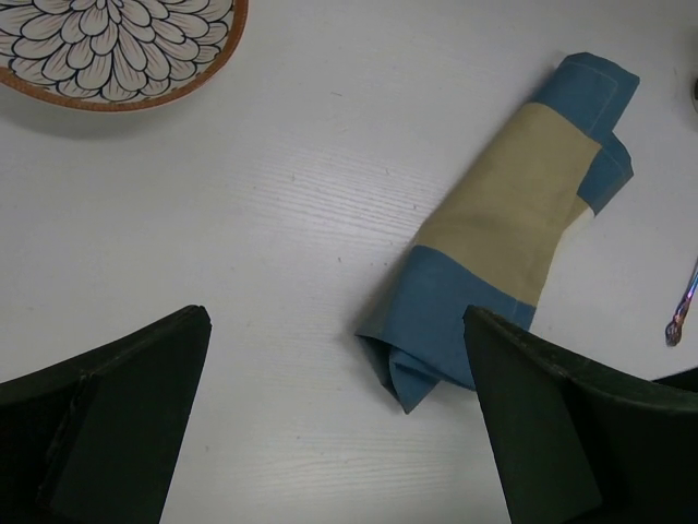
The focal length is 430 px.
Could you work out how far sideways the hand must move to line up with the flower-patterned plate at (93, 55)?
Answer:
181 millimeters to the left
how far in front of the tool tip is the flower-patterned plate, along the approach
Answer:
approx. 232 millimeters
